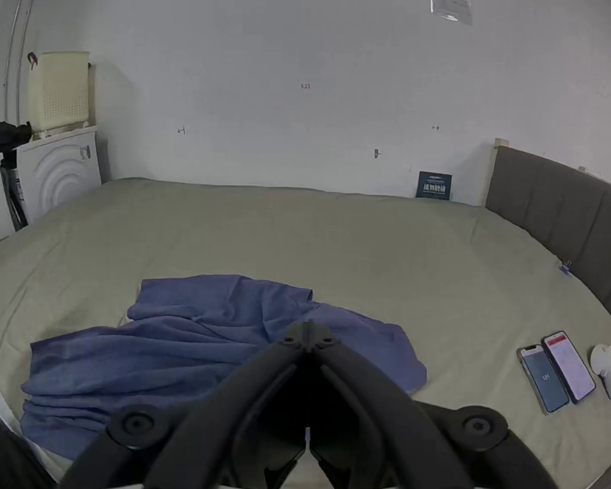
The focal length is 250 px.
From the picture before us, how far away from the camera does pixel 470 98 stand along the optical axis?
0.833m

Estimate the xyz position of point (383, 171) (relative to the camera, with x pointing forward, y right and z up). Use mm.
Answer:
(1062, 358, 332)

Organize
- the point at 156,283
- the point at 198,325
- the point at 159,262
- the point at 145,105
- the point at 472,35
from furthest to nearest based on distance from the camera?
the point at 145,105, the point at 472,35, the point at 159,262, the point at 156,283, the point at 198,325

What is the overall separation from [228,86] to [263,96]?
0.596 feet

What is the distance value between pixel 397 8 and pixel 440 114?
21.15 inches

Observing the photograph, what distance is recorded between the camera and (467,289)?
464 millimetres

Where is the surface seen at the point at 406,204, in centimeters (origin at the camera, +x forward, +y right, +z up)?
(94.6, 41.7, 15.7)

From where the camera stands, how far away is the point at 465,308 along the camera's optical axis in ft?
1.368

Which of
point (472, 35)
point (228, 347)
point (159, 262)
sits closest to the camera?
point (228, 347)

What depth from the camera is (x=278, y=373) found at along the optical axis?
0.077 meters

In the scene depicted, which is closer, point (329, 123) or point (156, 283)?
point (156, 283)

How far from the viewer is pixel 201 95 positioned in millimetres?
967

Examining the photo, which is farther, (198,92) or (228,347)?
(198,92)

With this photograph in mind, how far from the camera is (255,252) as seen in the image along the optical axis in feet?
1.921

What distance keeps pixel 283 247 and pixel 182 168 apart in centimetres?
90.5

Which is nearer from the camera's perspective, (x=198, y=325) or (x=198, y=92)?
(x=198, y=325)

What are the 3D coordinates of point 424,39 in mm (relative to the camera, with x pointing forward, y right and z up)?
(737, 527, 886)

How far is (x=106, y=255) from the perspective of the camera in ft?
1.680

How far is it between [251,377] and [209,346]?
268 millimetres

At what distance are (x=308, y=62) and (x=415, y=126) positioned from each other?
55.5 cm

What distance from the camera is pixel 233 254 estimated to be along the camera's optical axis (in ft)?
1.880

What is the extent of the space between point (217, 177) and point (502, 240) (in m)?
1.249

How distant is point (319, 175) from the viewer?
1.104 meters
